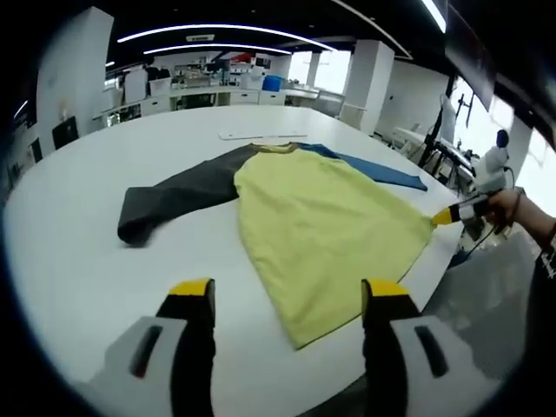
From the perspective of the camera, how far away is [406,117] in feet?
12.748

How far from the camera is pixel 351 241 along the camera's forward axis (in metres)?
0.252

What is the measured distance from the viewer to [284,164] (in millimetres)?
397

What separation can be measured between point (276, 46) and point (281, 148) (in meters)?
7.776

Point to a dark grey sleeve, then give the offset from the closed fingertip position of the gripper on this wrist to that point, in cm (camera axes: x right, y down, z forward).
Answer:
[174, 195], offset (-17.0, -6.2, 11.9)

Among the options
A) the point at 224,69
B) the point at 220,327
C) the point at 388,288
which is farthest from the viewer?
the point at 224,69

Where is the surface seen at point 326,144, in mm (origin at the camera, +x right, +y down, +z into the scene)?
(133, -197, 579)

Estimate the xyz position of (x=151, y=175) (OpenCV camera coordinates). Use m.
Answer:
(-0.281, -0.058, 0.302)

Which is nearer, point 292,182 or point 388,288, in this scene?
point 388,288

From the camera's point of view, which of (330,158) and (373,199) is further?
(330,158)

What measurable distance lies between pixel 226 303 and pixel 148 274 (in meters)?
0.101

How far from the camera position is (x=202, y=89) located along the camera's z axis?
2026 millimetres

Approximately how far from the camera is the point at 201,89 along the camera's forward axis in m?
2.038

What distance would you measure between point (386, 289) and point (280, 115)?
3.013 ft

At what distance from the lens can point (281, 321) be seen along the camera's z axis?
153 mm

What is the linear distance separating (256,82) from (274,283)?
8.771 ft

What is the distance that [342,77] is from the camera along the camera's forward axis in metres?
4.629

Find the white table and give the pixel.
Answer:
(78, 261)

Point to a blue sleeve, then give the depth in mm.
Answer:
(373,165), 513 mm

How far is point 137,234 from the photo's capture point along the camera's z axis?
19.2 centimetres

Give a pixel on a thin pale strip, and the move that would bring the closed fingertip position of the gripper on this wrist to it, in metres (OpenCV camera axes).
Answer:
(252, 135), offset (-0.104, -0.262, 0.415)
